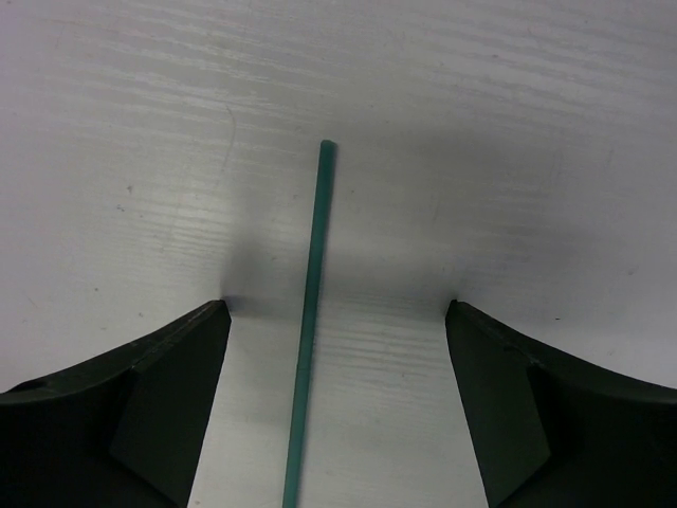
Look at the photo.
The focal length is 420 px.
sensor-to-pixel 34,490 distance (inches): 2.4
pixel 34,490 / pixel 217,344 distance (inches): 3.1
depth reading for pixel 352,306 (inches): 5.9
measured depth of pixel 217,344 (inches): 5.5
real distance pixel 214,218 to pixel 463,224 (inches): 3.2
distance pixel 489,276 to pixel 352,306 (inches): 1.9
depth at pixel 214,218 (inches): 5.4
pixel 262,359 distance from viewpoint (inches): 6.4
